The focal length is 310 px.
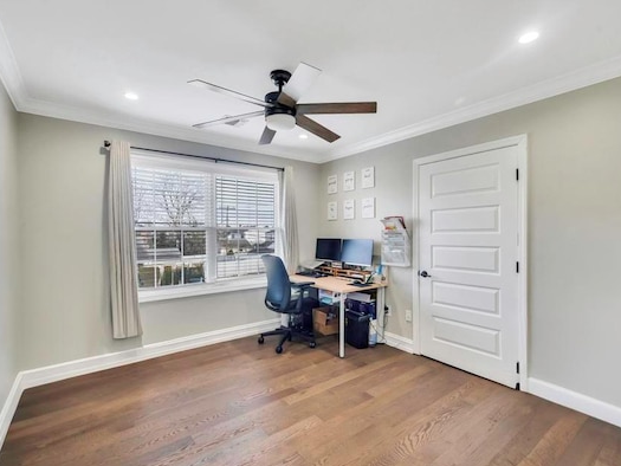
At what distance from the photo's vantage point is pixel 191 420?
2236 millimetres

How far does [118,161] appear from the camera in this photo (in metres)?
3.05

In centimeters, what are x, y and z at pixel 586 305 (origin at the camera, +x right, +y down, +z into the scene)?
(205, 54, 229)

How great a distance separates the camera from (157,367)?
3.10m

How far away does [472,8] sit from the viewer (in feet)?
5.27

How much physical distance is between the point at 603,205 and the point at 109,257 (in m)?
4.22

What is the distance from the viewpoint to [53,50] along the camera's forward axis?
198 centimetres

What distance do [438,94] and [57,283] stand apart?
12.5 ft

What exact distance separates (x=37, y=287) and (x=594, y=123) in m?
4.73

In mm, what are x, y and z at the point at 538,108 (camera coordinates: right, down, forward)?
(1870, -1022, 2526)

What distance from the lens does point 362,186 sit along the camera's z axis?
4056mm

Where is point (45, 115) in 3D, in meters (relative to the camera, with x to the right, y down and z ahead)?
(-2.39, -1.06, 2.77)

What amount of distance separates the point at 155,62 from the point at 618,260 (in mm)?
3504

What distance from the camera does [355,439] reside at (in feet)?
6.66

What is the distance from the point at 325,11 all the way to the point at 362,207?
2.63m

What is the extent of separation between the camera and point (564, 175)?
7.88ft

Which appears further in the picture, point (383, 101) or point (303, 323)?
point (303, 323)

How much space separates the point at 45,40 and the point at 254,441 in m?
2.84

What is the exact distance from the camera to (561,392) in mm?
2405

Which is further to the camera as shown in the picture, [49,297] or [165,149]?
[165,149]

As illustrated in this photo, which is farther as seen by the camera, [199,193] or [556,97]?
[199,193]

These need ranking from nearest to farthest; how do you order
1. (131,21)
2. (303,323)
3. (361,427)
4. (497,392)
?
(131,21), (361,427), (497,392), (303,323)

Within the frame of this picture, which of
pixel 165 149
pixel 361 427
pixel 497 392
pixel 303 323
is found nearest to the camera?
pixel 361 427
